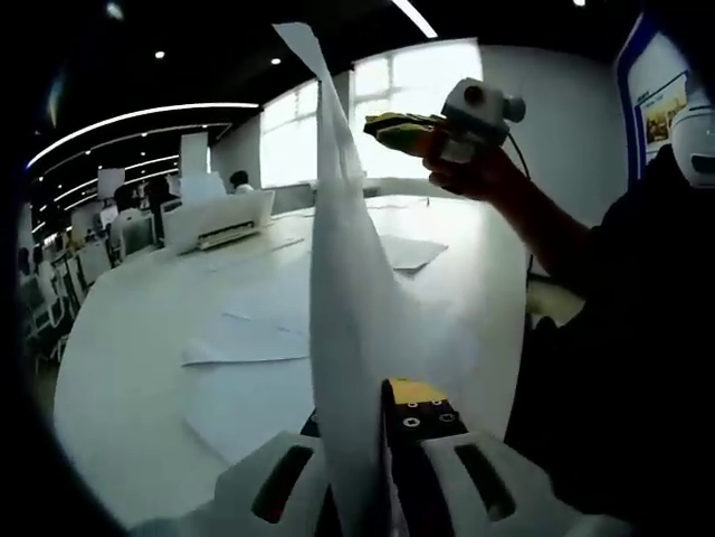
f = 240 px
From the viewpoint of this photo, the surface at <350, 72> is 236.2cm away.
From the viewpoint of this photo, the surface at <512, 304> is 30.6cm away.
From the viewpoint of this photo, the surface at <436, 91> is 201.2cm away.
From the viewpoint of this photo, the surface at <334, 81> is 251.7cm away.
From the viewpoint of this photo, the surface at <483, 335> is 24.8cm away.
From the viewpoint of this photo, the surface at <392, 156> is 261.7cm away.
